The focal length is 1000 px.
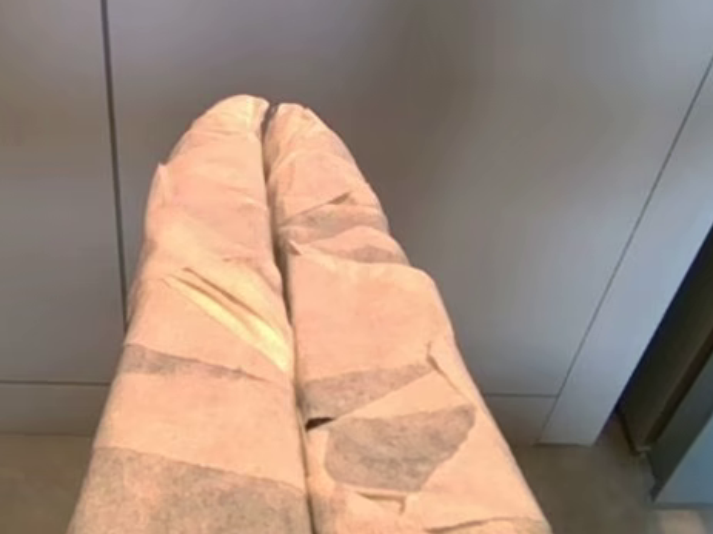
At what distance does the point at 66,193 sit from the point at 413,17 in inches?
12.93

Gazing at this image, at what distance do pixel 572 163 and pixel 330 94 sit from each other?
223 mm

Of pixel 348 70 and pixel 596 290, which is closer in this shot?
pixel 348 70

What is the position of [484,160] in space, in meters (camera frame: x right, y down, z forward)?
(0.099, -0.091, 0.877)

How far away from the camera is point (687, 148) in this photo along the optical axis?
895mm

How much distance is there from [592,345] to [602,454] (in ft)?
0.654

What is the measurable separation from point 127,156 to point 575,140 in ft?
1.201

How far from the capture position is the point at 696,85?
2.762ft

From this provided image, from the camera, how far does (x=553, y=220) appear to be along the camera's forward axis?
3.088 ft

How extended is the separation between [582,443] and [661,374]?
13.6cm

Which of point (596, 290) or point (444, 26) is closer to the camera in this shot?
point (444, 26)

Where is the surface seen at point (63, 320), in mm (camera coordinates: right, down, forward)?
(-293, 52, 986)

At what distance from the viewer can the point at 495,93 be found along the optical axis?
0.821m

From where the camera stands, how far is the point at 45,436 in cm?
113.2

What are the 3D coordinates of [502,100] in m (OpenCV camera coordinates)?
(0.108, -0.133, 0.828)

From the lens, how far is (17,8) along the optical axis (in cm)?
70.4

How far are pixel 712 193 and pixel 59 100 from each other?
1.833 ft

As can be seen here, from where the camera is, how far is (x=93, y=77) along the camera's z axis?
2.499 feet

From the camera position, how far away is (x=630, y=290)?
3.382 ft

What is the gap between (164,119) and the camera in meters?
0.797
